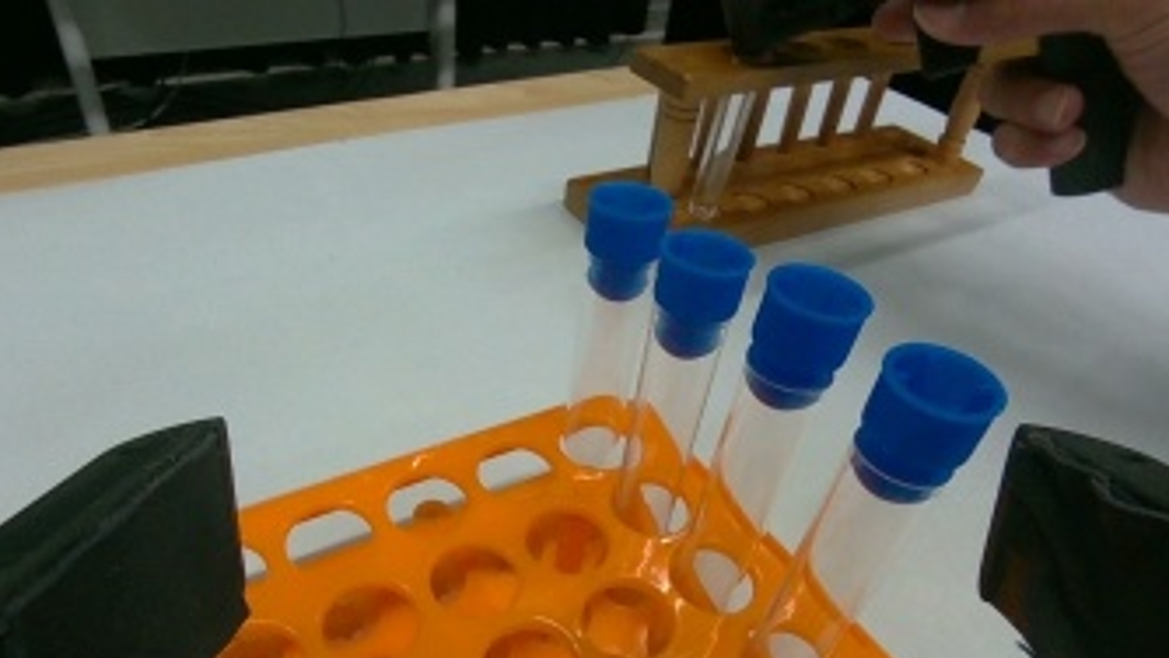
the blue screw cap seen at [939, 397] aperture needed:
1.5 cm.
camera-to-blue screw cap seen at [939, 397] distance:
10.5 cm.
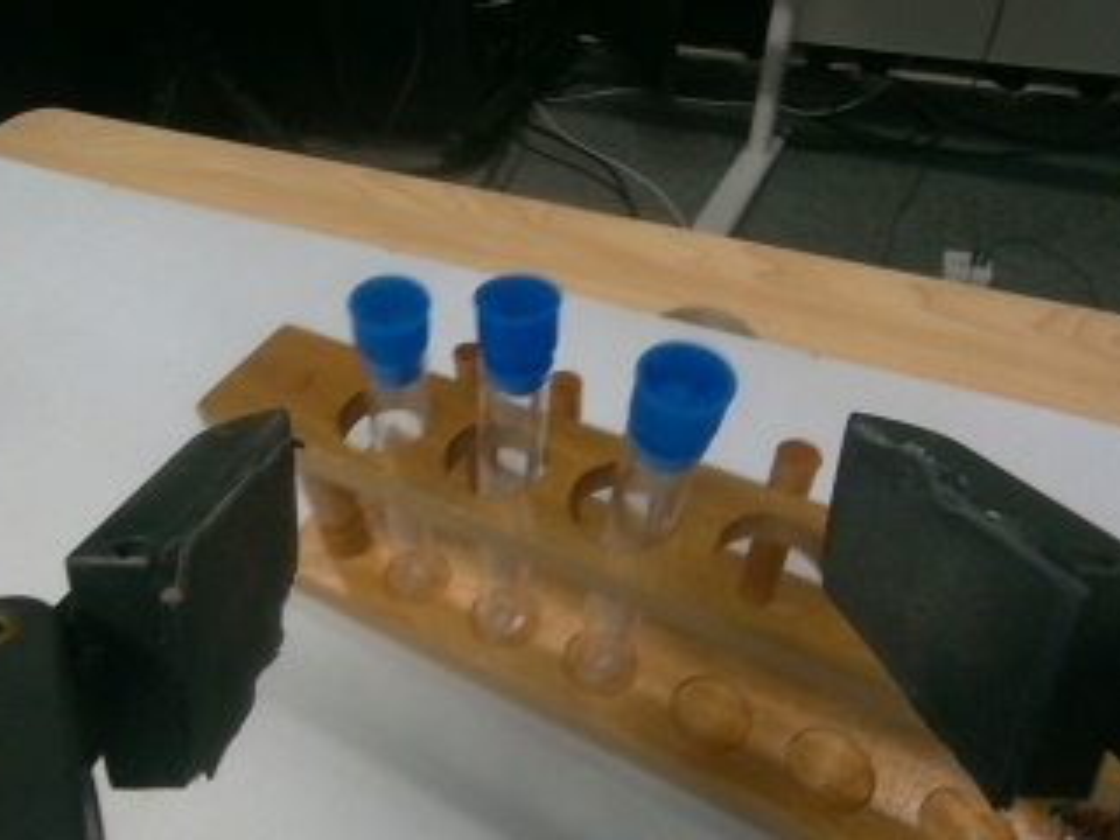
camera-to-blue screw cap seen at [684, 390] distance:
12.6 cm.
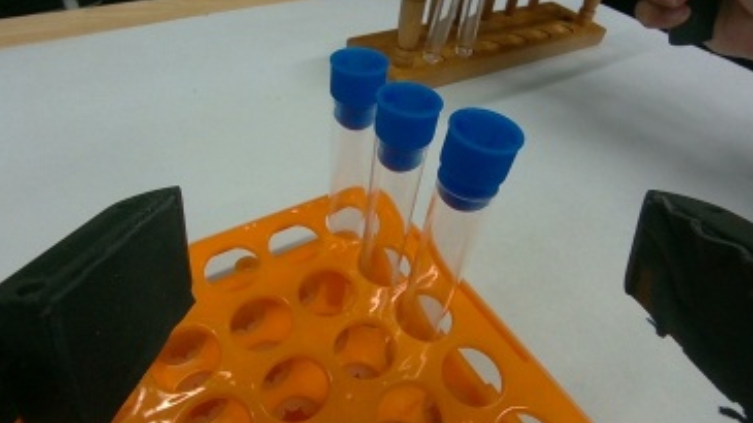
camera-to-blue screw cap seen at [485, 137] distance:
9.8 cm.
